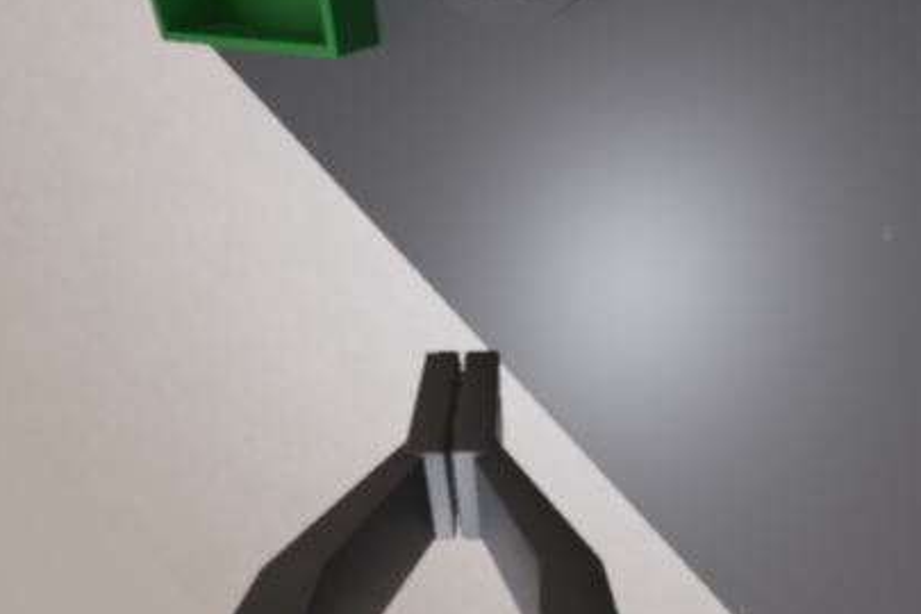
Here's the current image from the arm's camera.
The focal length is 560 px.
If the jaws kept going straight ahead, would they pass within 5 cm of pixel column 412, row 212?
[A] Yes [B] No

B

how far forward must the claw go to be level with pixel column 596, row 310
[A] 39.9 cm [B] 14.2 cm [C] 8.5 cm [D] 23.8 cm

D

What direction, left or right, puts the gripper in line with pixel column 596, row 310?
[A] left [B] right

B

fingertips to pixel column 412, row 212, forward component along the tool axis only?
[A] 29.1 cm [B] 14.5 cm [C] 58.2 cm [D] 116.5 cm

A

